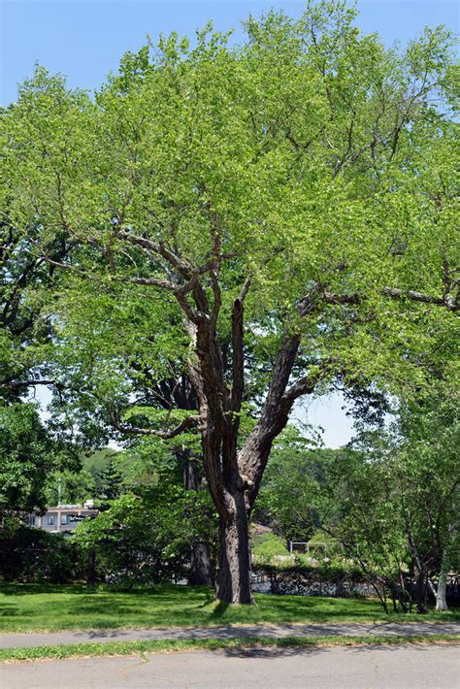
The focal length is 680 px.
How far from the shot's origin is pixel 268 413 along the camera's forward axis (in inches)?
672

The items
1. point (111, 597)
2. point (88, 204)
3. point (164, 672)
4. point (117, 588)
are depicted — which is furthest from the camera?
point (117, 588)

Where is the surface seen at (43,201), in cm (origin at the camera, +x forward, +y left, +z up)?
(1495, 408, 312)

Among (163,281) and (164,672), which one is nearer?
(164,672)

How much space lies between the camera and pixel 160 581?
27.0m

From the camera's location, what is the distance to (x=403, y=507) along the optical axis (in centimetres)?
1638

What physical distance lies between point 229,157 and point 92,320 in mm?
5368

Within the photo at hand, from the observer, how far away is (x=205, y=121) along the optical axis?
1393cm

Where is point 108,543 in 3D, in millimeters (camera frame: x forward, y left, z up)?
(26312, 4681, -7665)

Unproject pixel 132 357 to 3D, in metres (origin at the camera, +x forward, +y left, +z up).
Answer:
(16.23, 2.31, -0.31)

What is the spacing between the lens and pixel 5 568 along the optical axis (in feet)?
91.0

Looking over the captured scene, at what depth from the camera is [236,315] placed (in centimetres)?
1583

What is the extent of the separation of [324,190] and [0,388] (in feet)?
49.1

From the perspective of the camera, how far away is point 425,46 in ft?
62.6

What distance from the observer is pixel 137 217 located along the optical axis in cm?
1447

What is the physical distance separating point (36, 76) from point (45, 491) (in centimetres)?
1585

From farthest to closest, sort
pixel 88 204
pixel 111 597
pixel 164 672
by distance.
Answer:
pixel 111 597 → pixel 88 204 → pixel 164 672

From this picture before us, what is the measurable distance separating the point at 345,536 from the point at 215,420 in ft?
15.8

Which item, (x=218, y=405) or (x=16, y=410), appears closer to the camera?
(x=218, y=405)

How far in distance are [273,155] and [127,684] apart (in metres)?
10.3

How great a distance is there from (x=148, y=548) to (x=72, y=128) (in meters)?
16.1

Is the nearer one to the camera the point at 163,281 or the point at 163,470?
the point at 163,281

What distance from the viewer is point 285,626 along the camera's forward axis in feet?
43.7
